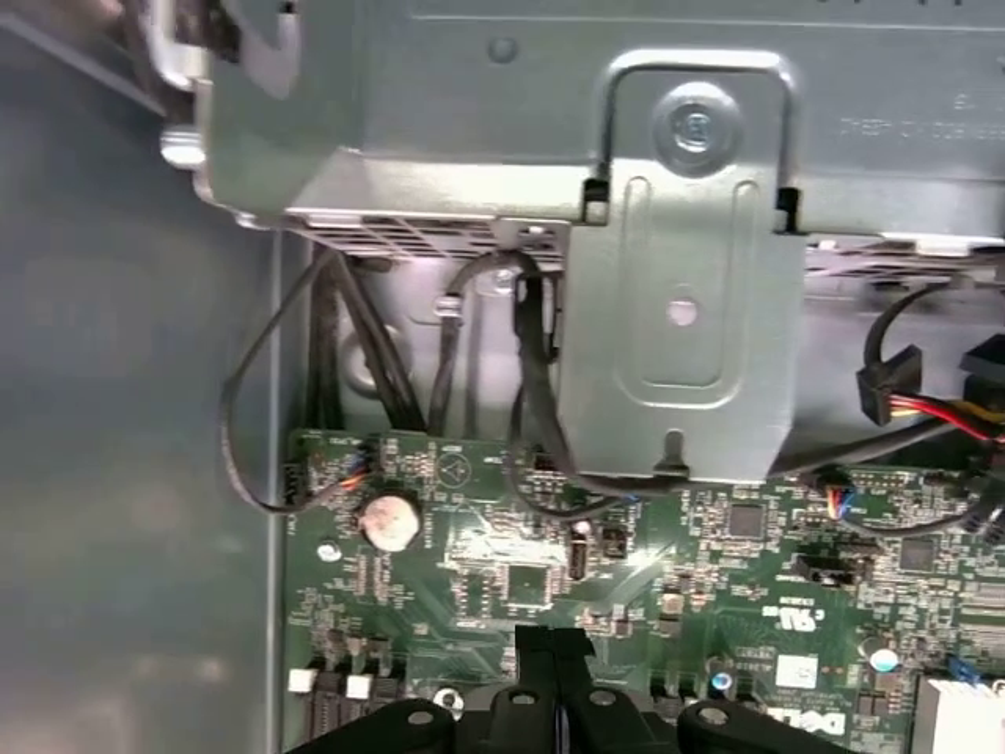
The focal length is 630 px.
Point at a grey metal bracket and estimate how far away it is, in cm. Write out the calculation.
Location: (682, 289)
Endpoints: (671, 464), (700, 50)
Apparent span = sqrt((700 - 671)**2 + (464 - 50)**2) = 415 px
True span ~ 8.4 cm
Distance from the camera = focal length * true span / apparent span = 630 * 8.4 / 415 = 12.8 cm
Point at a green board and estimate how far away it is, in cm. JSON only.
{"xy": [693, 592], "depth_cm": 21.6}
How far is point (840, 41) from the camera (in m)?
0.122
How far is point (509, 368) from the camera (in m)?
0.229
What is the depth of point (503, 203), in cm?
13.2
